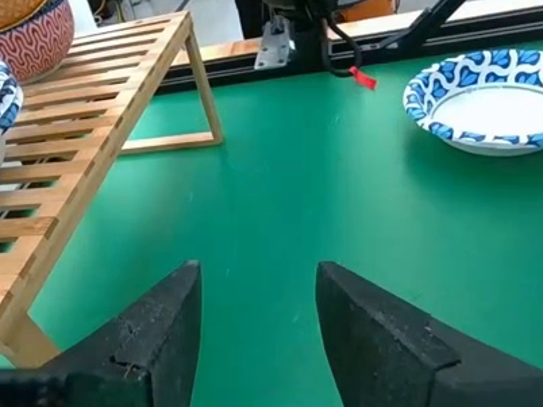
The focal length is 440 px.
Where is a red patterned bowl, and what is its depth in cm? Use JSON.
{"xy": [31, 45], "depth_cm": 38.7}
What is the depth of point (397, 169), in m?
0.47
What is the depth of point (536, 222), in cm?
37.3
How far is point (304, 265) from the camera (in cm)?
40.1
